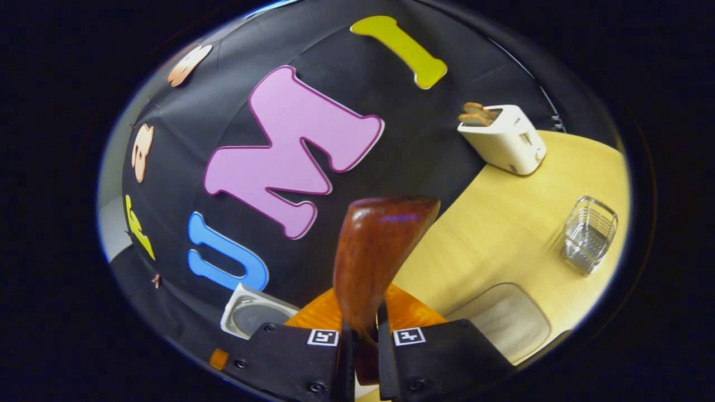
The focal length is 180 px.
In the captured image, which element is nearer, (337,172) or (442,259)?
(337,172)

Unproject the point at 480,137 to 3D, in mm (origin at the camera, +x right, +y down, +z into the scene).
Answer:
(309, -199, 345)

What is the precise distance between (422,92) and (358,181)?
0.991 ft

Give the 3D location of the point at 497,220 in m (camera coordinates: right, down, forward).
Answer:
(0.340, 0.041, 0.342)

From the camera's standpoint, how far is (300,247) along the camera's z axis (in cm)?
43.7

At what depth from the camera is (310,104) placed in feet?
0.96

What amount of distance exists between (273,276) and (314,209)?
0.29 metres

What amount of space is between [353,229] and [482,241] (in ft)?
1.40

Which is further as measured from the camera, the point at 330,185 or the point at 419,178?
the point at 419,178

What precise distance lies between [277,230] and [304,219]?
77 millimetres

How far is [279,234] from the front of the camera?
40.5cm

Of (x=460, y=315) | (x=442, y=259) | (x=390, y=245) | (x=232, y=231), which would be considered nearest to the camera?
(x=390, y=245)

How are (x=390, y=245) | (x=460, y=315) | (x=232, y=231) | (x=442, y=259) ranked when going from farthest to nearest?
1. (x=442, y=259)
2. (x=232, y=231)
3. (x=460, y=315)
4. (x=390, y=245)

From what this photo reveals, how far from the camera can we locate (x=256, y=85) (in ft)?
0.80

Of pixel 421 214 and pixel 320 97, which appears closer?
pixel 421 214

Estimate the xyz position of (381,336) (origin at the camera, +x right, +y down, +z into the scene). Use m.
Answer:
(0.011, 0.074, 0.066)

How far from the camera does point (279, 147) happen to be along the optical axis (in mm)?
318

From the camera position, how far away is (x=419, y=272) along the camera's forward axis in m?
0.47

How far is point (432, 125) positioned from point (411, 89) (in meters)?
0.12

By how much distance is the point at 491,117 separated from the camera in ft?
1.00

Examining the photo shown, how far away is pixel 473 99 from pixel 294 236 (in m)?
0.69

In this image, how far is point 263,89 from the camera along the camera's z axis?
0.826 ft

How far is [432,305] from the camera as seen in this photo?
1.139 ft
